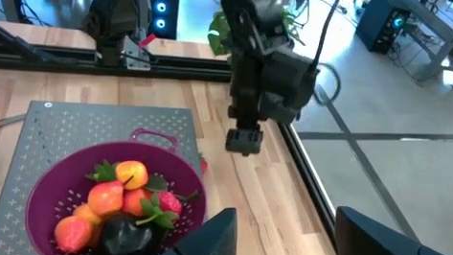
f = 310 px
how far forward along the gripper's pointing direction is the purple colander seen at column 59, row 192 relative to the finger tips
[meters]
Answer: 0.174 m
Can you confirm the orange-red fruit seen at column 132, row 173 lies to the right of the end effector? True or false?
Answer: False
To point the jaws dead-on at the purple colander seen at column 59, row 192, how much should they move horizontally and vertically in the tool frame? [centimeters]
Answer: Left: 20.6 cm; down: 6.8 cm
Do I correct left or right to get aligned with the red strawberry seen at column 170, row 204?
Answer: Left
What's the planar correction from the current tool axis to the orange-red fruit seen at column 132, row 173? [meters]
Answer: Left: 0.138 m; down: 0.053 m
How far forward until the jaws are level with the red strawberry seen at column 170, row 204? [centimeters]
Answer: 16.6 cm
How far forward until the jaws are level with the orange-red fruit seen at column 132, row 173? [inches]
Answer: 7.3 in
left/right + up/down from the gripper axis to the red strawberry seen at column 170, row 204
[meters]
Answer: Left: 0.098 m; down: 0.077 m
